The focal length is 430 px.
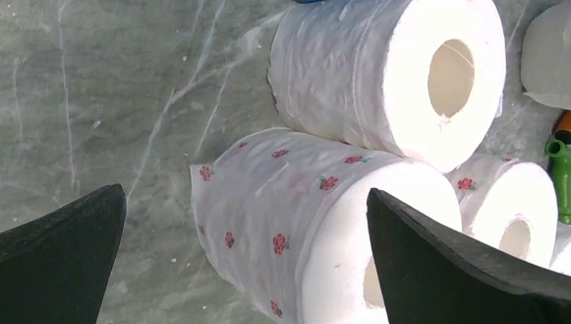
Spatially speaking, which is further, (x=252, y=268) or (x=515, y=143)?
(x=515, y=143)

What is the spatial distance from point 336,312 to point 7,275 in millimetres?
144

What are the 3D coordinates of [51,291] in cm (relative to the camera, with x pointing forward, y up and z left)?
(9.6, -3.0, 5.4)

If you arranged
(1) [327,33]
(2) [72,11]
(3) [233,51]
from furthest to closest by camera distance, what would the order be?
(3) [233,51], (1) [327,33], (2) [72,11]

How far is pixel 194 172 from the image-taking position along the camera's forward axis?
263 mm

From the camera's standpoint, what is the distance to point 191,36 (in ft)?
0.805

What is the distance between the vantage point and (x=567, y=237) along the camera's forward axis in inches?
12.64

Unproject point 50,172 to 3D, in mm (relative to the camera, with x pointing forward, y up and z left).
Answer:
(217, -6, 124)

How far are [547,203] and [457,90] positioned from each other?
115mm

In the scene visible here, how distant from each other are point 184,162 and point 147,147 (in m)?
0.025

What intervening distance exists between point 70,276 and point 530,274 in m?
0.103

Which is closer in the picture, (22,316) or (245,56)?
(22,316)

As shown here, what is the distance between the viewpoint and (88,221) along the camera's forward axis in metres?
0.117

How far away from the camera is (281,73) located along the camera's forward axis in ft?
0.881

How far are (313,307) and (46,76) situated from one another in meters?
0.171

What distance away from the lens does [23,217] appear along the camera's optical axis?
0.214 m

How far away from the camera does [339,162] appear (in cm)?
20.7

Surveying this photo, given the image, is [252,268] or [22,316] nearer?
[22,316]

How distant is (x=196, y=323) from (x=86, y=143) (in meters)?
0.143

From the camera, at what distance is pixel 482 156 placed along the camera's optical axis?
27.1 centimetres

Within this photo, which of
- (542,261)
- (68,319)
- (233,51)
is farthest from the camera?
(542,261)

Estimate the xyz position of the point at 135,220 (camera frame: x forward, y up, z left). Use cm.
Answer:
(24.9, -3.4, 9.0)

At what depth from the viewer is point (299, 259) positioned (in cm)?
18.1
